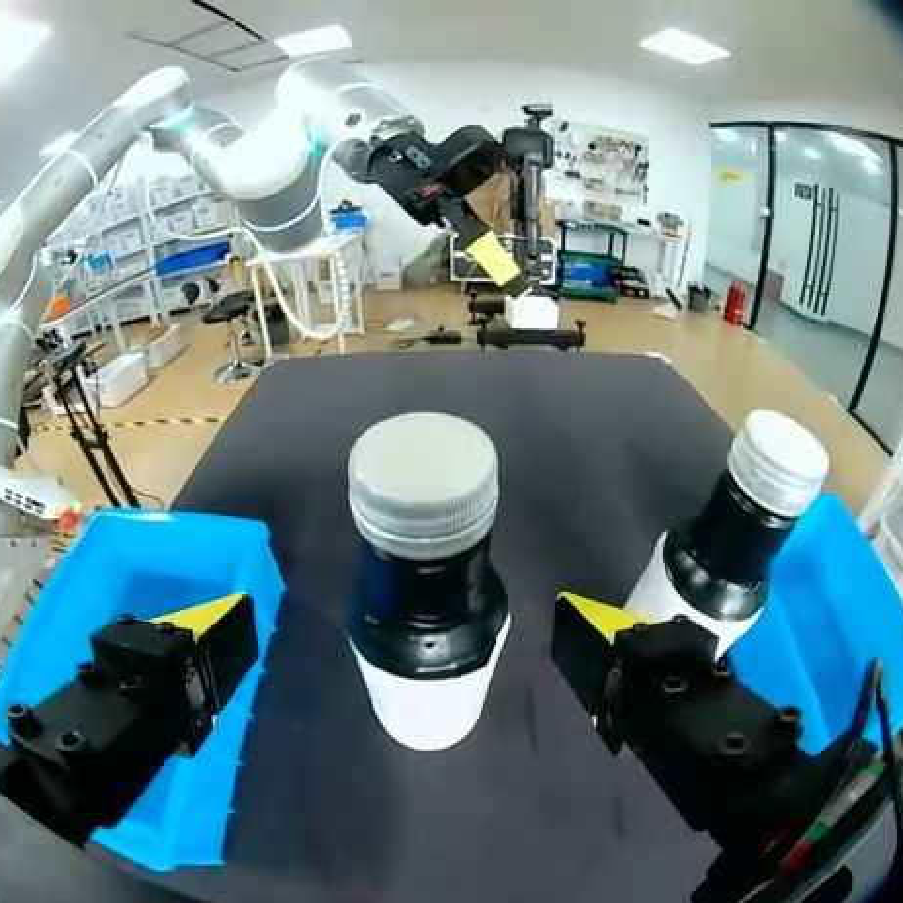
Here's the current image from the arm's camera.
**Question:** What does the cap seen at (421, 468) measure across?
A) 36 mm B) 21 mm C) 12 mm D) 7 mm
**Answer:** A

